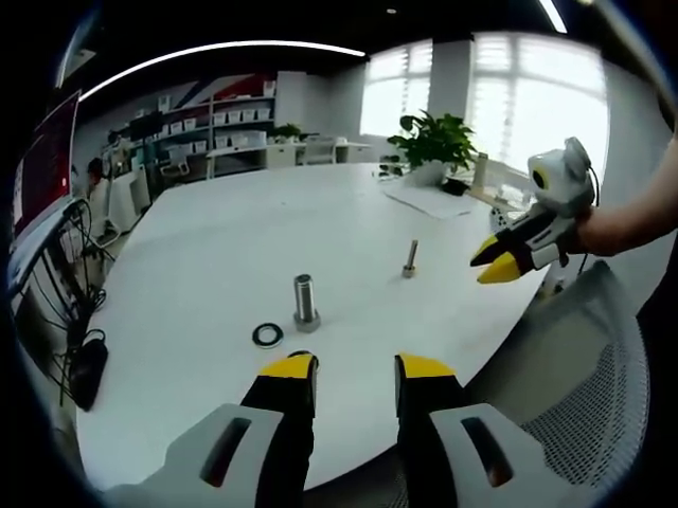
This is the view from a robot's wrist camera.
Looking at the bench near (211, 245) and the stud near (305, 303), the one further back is the bench.
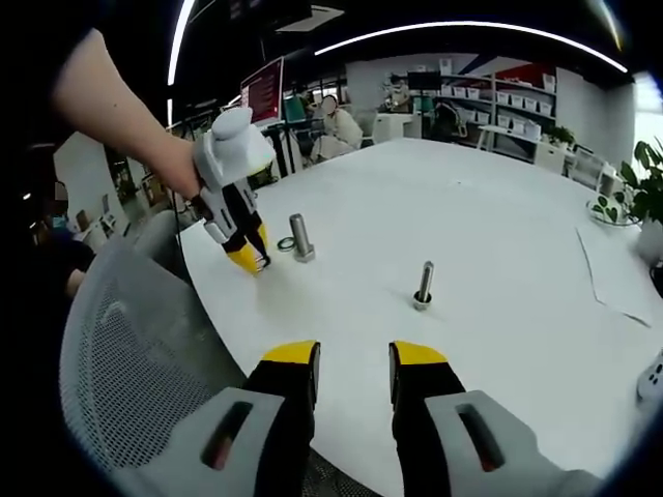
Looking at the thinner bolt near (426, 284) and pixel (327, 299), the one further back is pixel (327, 299).
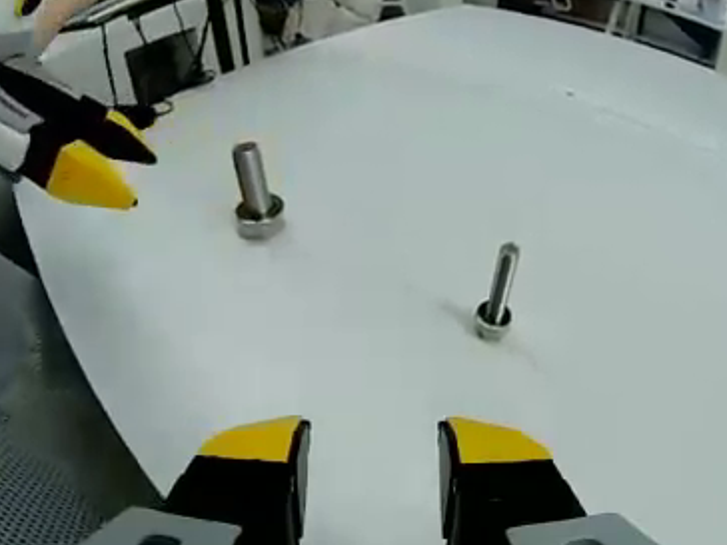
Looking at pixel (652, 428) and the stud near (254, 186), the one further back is the stud near (254, 186).
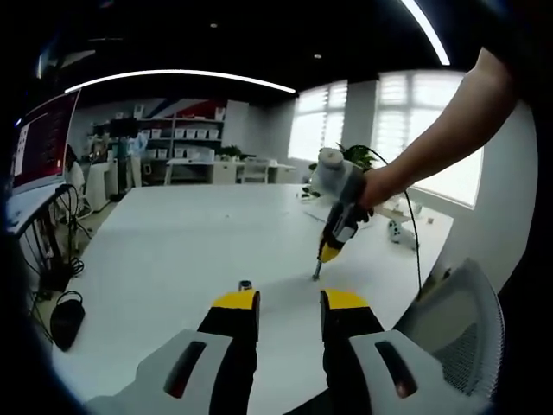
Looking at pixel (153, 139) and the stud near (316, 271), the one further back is pixel (153, 139).
